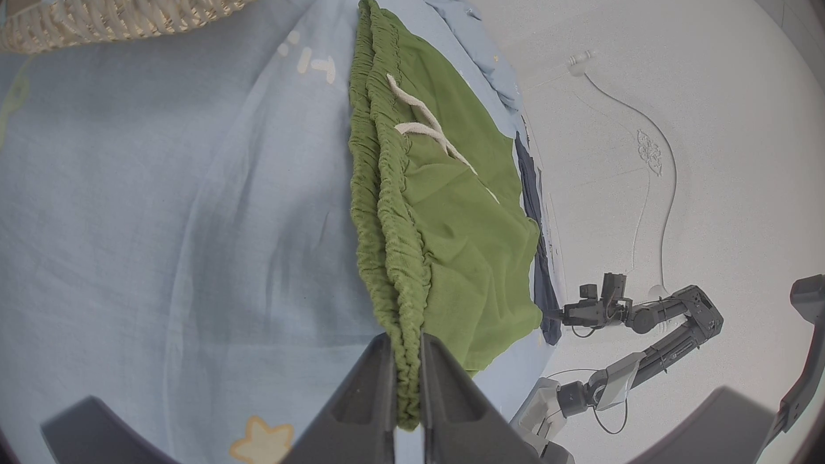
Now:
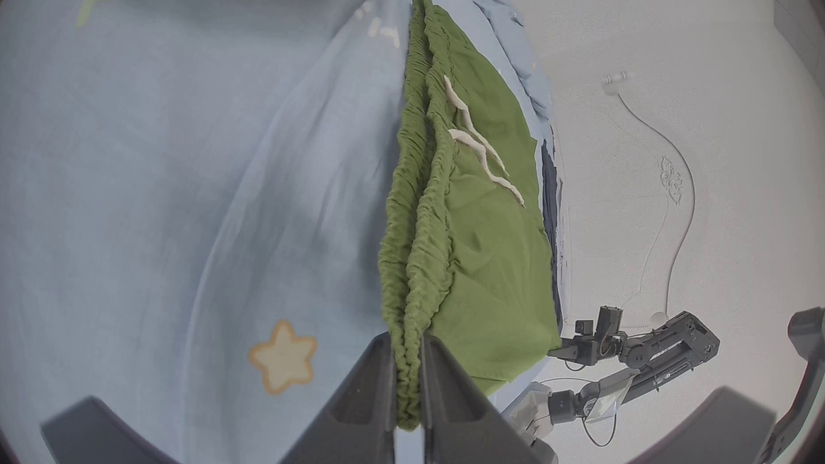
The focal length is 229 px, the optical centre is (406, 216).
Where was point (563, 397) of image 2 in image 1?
[572, 389]
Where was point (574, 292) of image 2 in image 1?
[568, 277]
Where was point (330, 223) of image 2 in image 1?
[279, 311]
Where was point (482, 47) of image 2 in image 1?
[439, 50]
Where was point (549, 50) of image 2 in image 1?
[510, 39]
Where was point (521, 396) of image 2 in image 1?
[531, 395]
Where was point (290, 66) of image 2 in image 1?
[203, 139]
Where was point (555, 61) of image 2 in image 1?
[518, 50]
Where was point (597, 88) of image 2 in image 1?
[563, 72]
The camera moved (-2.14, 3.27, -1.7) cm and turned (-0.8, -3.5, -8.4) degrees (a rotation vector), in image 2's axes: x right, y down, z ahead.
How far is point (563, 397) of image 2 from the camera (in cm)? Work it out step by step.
In image 1: (572, 389)
Lens distortion: too large to triangulate
Depth ≈ 39.5 cm
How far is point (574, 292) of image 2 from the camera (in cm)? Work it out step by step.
In image 1: (568, 277)
Lens distortion: too large to triangulate
Depth ≈ 80.3 cm
